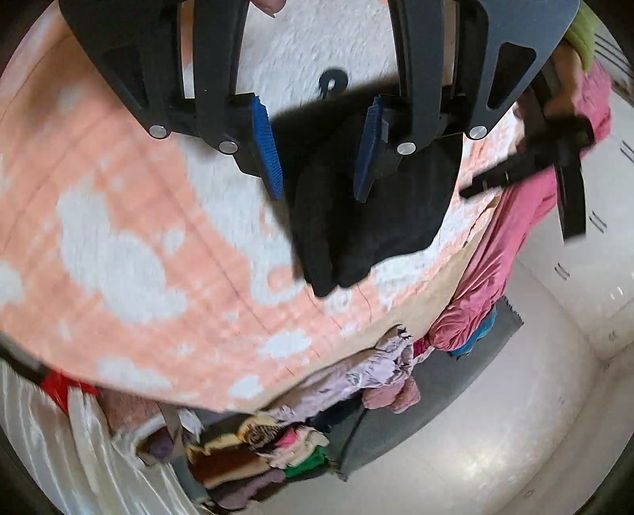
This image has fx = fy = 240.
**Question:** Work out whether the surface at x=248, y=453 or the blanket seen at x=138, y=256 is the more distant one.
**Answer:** the surface at x=248, y=453

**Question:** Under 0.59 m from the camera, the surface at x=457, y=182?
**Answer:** yes

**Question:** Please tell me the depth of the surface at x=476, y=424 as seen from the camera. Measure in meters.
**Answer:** ~1.432 m

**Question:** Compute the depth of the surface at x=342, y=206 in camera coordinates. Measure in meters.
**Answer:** ~0.219 m

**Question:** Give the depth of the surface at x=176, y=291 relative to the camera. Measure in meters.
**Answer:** ~0.214 m

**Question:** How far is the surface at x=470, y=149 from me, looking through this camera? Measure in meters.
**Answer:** ~0.338 m

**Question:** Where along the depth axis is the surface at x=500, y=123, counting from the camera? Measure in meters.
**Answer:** ~0.339 m

